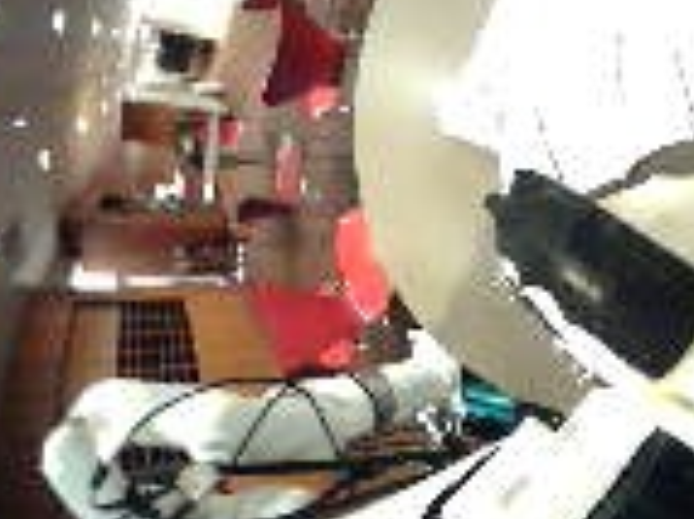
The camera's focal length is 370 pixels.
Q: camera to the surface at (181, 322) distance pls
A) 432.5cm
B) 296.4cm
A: A
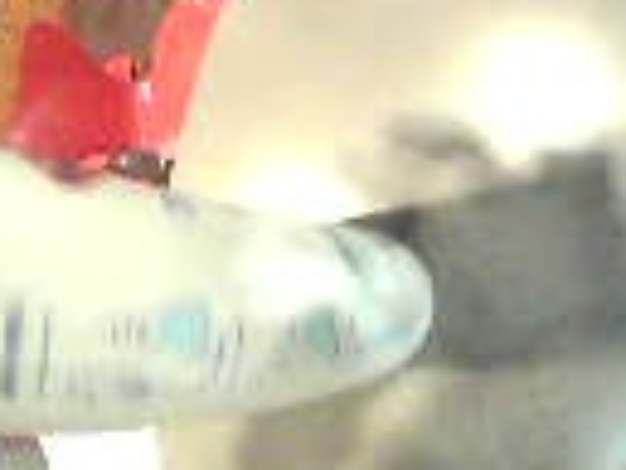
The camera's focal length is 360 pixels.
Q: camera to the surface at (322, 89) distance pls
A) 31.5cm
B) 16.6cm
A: B
